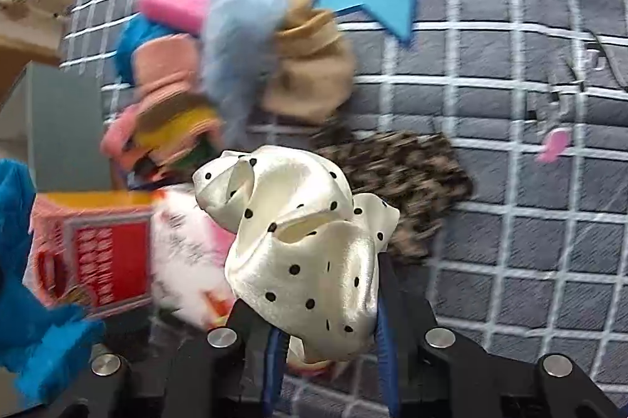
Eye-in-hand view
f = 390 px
Tell me the width of the beige cloth at pixel [308, 86] in the real world. I need it in cm. Roughly is fine. Leave out the unit. 5
Is it the beige cloth at pixel [308, 86] or the blue cloth at pixel [141, 30] that's farther from the camera? blue cloth
real length of the beige cloth at pixel [308, 86]? I need it in cm. Roughly is fine. Leave out the unit. 7
